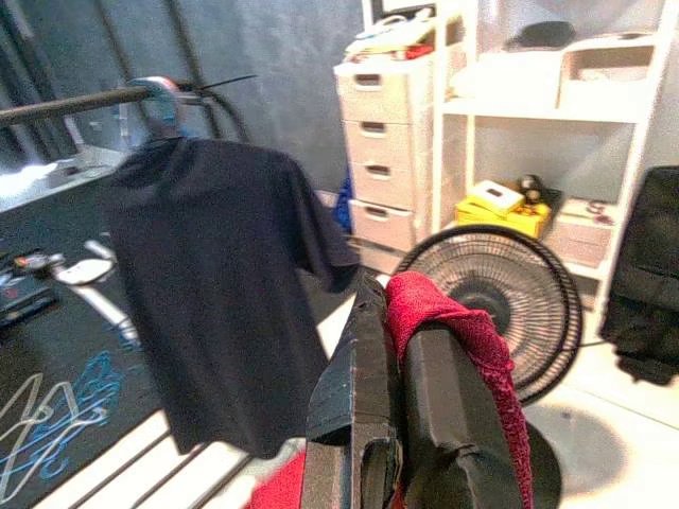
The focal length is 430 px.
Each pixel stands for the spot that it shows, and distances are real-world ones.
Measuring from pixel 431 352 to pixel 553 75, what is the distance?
119.2 centimetres

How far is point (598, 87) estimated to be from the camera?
3.390ft

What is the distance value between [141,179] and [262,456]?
1.849ft

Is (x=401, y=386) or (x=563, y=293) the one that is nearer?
(x=401, y=386)

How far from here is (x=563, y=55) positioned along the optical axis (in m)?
1.023

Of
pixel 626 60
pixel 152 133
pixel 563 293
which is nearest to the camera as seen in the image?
pixel 152 133

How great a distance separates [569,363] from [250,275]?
1.707ft

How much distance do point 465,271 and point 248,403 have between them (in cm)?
44.2

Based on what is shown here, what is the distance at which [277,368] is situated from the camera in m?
0.739

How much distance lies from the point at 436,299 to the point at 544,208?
1.380 m

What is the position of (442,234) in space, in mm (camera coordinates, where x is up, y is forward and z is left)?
(34, 726, -164)

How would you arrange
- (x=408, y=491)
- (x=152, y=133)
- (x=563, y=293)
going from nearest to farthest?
(x=408, y=491) → (x=152, y=133) → (x=563, y=293)

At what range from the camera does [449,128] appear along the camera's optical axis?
1365mm

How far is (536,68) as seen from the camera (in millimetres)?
1075

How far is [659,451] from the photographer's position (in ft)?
3.171

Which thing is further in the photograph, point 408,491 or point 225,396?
point 225,396

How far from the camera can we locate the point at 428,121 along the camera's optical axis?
51.55 inches

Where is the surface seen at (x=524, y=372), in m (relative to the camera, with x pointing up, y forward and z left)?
(-0.196, 0.732, -0.302)

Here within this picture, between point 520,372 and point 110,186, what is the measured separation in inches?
27.61

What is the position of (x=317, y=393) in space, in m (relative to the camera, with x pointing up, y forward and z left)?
(-0.024, 0.075, 0.005)

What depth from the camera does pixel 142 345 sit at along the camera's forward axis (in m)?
0.759

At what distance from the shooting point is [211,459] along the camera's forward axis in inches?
43.48

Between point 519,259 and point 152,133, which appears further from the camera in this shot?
point 519,259
